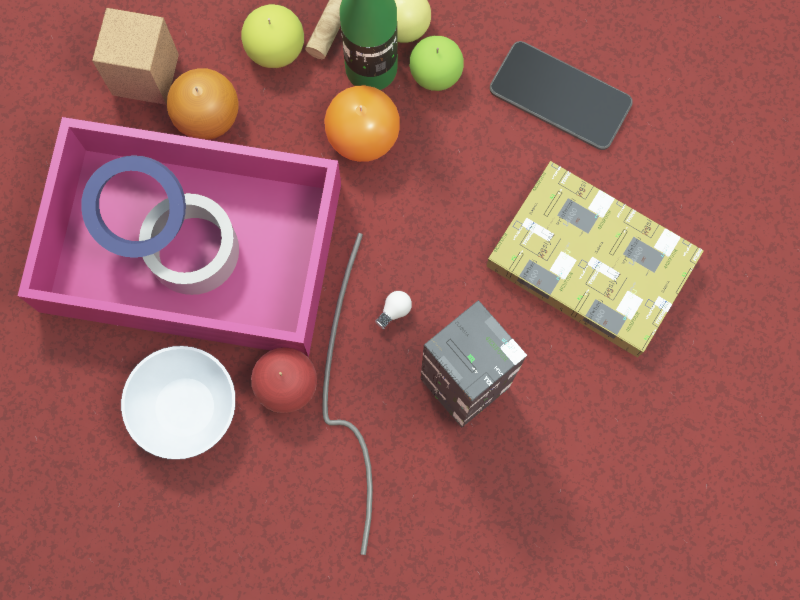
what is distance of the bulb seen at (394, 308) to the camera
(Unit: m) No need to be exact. Around 1.3 m.
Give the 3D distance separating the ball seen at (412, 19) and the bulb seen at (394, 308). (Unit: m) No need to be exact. Around 0.3 m.
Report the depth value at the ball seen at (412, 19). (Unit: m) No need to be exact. Around 1.3 m.
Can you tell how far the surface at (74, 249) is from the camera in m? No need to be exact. Around 1.3 m.
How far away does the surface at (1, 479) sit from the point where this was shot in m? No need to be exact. Around 1.3 m.
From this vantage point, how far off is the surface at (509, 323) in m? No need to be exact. Around 1.3 m.
